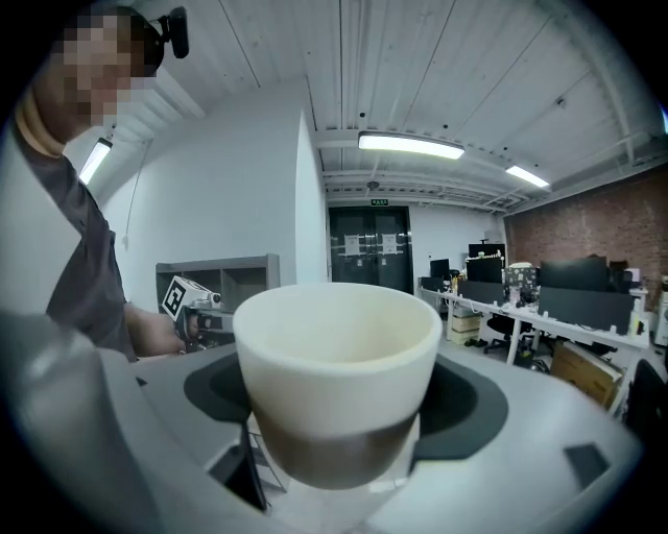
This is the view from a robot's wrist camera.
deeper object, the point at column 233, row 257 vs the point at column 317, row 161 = the point at column 317, row 161
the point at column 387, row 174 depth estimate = 2.27 m
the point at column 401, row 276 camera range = 3.54 m
